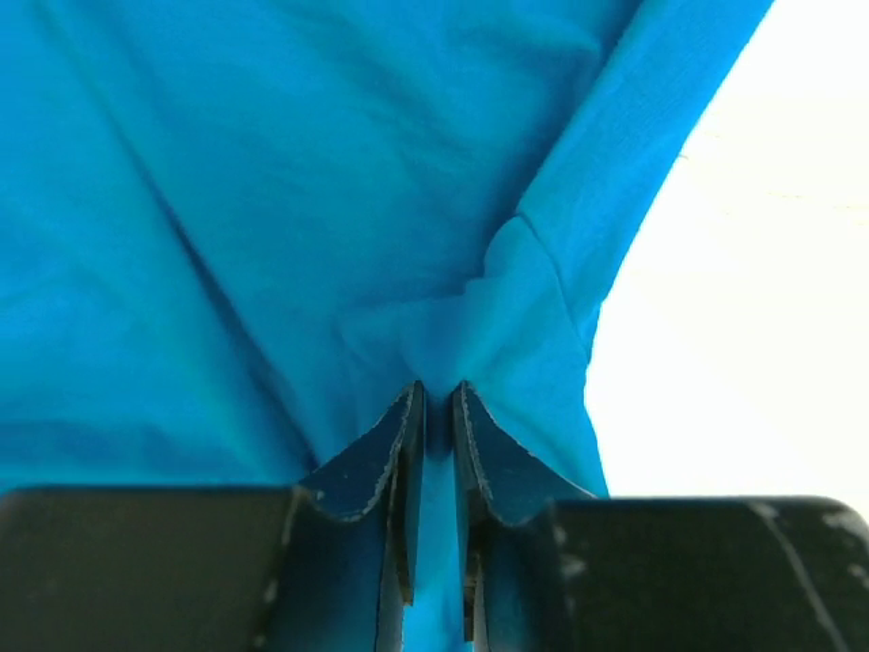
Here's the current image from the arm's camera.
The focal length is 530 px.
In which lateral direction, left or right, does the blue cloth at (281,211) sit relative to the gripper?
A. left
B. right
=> A.
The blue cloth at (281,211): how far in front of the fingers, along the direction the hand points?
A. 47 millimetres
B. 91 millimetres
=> A.
